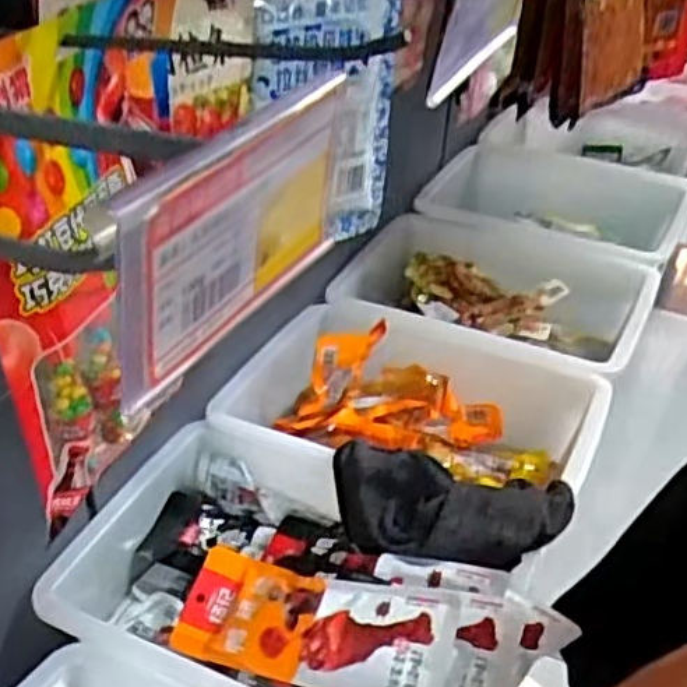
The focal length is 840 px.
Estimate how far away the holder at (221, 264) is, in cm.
16.9
